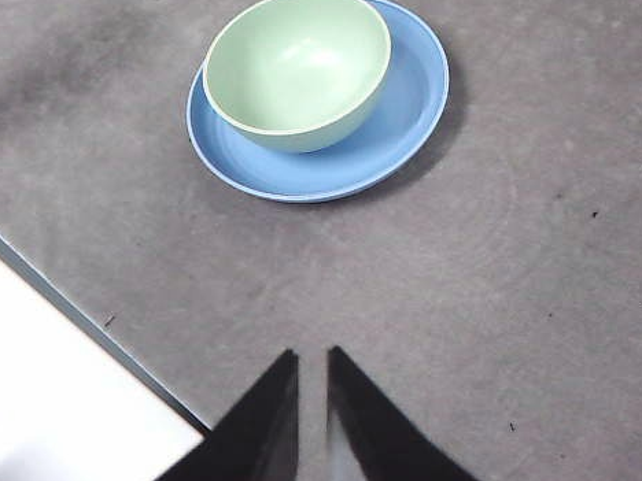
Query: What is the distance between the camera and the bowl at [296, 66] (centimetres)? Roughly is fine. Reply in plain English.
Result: The bowl at [296, 66] appears at a camera distance of 49cm.
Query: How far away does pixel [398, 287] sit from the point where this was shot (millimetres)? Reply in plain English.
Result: Relative to the camera, pixel [398, 287] sits at a depth of 400mm.
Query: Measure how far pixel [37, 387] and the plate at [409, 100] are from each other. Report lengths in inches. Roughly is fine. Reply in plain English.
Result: Pixel [37, 387] and the plate at [409, 100] are 13in apart.
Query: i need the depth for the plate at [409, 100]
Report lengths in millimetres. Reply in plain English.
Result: The z-distance from the camera to the plate at [409, 100] is 460mm.
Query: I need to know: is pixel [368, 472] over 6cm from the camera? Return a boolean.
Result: True
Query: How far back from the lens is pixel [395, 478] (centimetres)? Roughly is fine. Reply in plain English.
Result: Along the camera's viewing axis, pixel [395, 478] is 8cm out.
